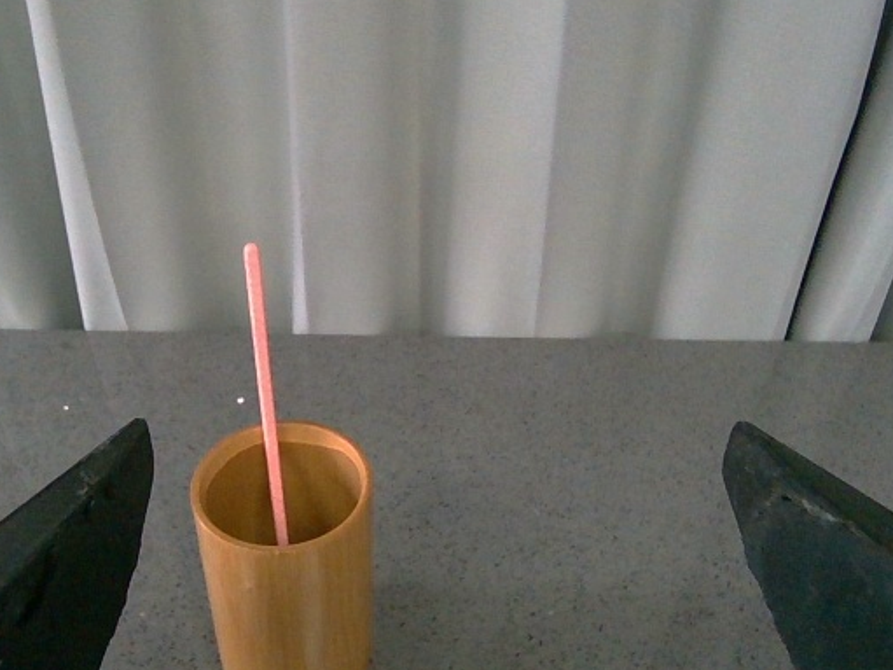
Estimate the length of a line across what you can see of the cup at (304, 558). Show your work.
True size: about 7.5 cm
Edge pixels: (201, 558), (371, 558)
Size in the image = 371 - 201 = 170 px
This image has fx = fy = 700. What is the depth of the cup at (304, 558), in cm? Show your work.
Depth = focal length * true size / size in the image = 700 * 7.5 / 170 = 30.9 cm
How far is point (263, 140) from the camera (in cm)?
59.3
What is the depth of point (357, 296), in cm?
63.5
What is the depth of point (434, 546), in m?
0.437
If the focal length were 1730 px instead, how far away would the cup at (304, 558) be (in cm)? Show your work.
Depth = focal length * true size / size in the image = 1730 * 7.5 / 170 = 76.3 cm
